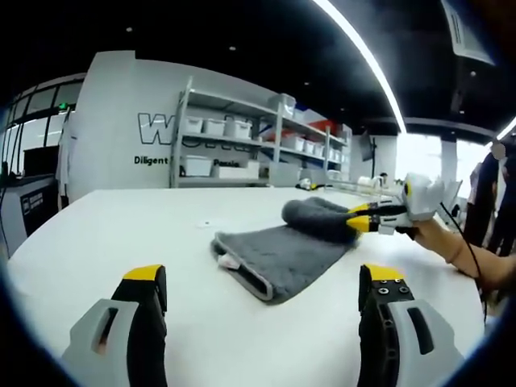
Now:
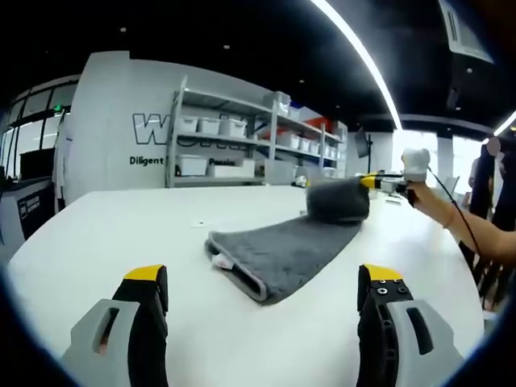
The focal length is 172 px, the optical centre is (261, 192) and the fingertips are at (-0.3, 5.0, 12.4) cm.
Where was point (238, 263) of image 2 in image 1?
[244, 263]
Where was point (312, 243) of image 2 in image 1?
[316, 244]
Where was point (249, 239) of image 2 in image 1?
[255, 240]
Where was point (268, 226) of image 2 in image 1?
[273, 227]
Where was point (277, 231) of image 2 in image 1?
[282, 233]
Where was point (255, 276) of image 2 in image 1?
[262, 277]
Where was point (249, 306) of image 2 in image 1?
[254, 306]
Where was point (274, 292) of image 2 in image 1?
[280, 292]
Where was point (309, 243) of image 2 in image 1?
[313, 244]
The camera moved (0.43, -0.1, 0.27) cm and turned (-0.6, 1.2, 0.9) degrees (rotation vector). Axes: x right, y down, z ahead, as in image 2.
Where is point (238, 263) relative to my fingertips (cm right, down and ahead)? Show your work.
Same point in image 1: (244, 263)
Lens distortion: small
With the camera's turn undone = (244, 263) rotated by (0.6, -1.2, -0.9) degrees = (242, 261)
Parallax in x = 242 - 238 = 4 px, too small to triangulate
Depth ~ 20.1 cm
Right of the camera ~ -2.9 cm
Down from the camera ~ 8.8 cm
Offset = (right, down, depth) - fingertips = (-2.9, 8.8, 20.1) - (-0.3, 5.0, 12.4) = (-2.6, 3.8, 7.7) cm
Between the fingers? no
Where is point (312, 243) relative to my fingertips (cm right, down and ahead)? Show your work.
Same point in image 1: (316, 244)
Lens distortion: small
With the camera's turn undone = (316, 244) rotated by (0.6, -1.2, -0.9) degrees = (313, 241)
Parallax in y = 241 - 243 = -2 px, too small to triangulate
Depth ~ 30.6 cm
Right of the camera ~ 9.7 cm
Down from the camera ~ 9.5 cm
Offset = (right, down, depth) - fingertips = (9.7, 9.5, 30.6) - (-0.3, 5.0, 12.4) = (10.0, 4.5, 18.2) cm
Between the fingers? no
